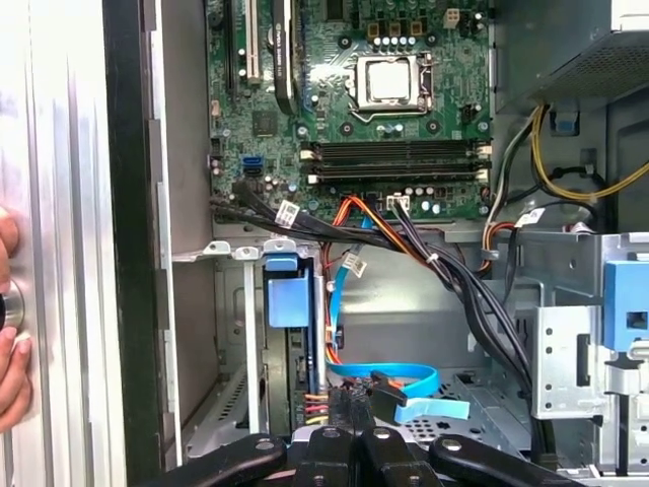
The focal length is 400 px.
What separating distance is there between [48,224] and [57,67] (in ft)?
0.483

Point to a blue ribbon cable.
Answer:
(424,383)

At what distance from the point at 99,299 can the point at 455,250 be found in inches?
13.37

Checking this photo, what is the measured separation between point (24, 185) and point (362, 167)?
31.9 centimetres

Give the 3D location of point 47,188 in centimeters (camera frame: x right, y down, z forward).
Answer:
(-26.4, -5.7, 37.7)

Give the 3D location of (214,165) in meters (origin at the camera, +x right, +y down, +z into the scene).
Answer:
(-0.094, -0.070, 0.342)

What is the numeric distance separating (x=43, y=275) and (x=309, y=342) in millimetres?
305

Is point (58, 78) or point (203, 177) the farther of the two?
point (58, 78)

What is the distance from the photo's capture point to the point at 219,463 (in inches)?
3.82

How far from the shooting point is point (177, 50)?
28.7 cm

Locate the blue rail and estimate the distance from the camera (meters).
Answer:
(287, 298), 0.219 meters

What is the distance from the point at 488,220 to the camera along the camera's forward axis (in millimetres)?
341

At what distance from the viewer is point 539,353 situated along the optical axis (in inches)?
8.30

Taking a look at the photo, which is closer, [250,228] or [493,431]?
[493,431]

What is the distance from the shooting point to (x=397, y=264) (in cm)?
37.5

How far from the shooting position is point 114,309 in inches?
15.04

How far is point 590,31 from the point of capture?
22.3cm

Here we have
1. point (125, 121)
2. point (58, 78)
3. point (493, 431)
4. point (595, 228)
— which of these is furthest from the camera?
point (58, 78)

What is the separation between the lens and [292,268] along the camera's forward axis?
21.5 cm
